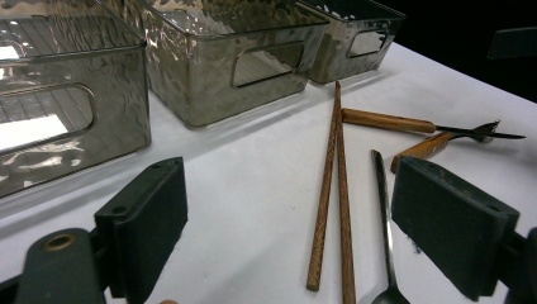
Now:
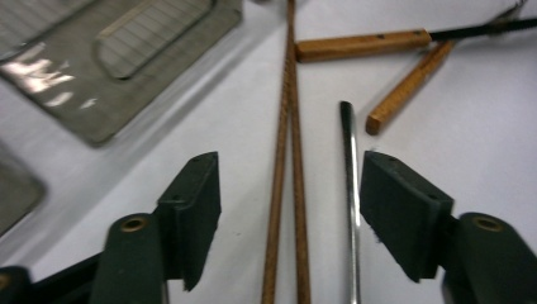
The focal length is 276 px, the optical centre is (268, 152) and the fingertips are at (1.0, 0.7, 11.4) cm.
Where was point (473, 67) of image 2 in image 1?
[465, 155]
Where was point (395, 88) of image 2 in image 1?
[413, 146]
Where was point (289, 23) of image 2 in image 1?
[336, 99]
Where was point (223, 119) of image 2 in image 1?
[286, 138]
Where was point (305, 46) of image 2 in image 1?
[349, 111]
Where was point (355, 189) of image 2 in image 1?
[388, 204]
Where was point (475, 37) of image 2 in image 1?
[466, 137]
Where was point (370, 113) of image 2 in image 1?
[394, 158]
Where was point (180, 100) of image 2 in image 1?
[255, 120]
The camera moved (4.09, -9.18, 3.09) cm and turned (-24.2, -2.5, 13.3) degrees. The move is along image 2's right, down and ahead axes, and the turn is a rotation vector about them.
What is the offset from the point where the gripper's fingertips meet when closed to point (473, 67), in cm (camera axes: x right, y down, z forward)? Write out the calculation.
Match in image 1: (465, 155)
Lens distortion: small
With the camera's turn undone = (465, 155) rotated by (24.2, 2.5, -13.3) degrees = (492, -28)
Parallax in y = -28 - 67 = -95 px
Pixels from centre = -28 - 152 = -180 px
Depth = (focal length * move down - pixels from centre * move ahead) / parallax = (276 * (-9.18) - (-180) * 3.09) / (-95) = (-2533.68 - (-556.2)) / (-95) = -1977.48 / (-95) = 20.8 cm
Right of the camera = (x - centre x) * depth / focal length = (473 - 268) * 20.8 / 276 = 15.4 cm
Down from the camera = (y - centre y) * depth / focal length = (67 - 152) * 20.8 / 276 = -6.4 cm
Offset = (right, down, depth) - fingertips = (15.4, -6.4, 20.8) - (1.0, 0.7, 11.4) = (14.4, -7.1, 9.4) cm
Between the fingers? no
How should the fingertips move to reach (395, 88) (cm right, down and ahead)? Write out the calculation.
Match in image 1: (413, 146)
Lens distortion: small
With the camera's turn undone = (413, 146) rotated by (24.2, 2.5, -13.3) degrees = (429, -23)
Parallax in y = -23 - 88 = -111 px
Pixels from centre = -23 - 152 = -175 px
Depth = (focal length * move down - pixels from centre * move ahead) / parallax = (276 * (-9.18) - (-175) * 3.09) / (-111) = (-2533.68 - (-540.75)) / (-111) = -1992.93 / (-111) = 18.0 cm
Right of the camera = (x - centre x) * depth / focal length = (395 - 268) * 18.0 / 276 = 8.3 cm
Down from the camera = (y - centre y) * depth / focal length = (88 - 152) * 18.0 / 276 = -4.2 cm
Offset = (right, down, depth) - fingertips = (8.3, -4.2, 18.0) - (1.0, 0.7, 11.4) = (7.3, -4.9, 6.6) cm
Between the fingers? no
